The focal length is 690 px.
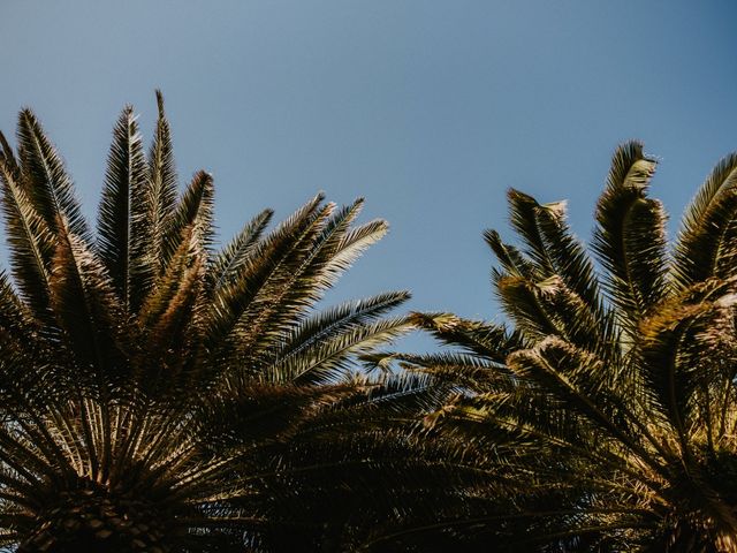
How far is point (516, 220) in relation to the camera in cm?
909

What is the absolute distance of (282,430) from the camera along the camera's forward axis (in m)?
6.97

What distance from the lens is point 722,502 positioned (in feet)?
19.9

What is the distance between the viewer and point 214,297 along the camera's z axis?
8.55 metres

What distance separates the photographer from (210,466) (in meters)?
7.64

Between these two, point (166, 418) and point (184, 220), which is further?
point (184, 220)

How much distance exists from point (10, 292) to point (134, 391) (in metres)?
2.23

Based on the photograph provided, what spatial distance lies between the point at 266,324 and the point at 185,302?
1.48 metres

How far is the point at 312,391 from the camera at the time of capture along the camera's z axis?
664 centimetres

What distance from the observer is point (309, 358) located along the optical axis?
8859mm

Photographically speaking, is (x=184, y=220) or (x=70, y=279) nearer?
(x=70, y=279)

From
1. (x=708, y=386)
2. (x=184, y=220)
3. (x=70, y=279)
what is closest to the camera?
(x=70, y=279)

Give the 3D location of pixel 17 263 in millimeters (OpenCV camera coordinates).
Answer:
(-3651, -138, 7148)

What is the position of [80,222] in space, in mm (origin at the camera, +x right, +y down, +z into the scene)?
(-3549, -659, 8445)

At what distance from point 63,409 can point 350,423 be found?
3.10 m

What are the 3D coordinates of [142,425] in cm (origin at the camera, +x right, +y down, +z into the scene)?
(-234, 154, 709)

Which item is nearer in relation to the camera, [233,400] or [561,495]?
[233,400]

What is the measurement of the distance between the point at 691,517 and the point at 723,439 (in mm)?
1061

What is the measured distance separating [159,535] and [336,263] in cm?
391

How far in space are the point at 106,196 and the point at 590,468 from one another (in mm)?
6604

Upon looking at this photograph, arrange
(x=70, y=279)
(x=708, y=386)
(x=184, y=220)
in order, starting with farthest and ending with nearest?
1. (x=184, y=220)
2. (x=708, y=386)
3. (x=70, y=279)

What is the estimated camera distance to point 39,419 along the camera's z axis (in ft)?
22.7

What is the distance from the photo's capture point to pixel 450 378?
802 cm
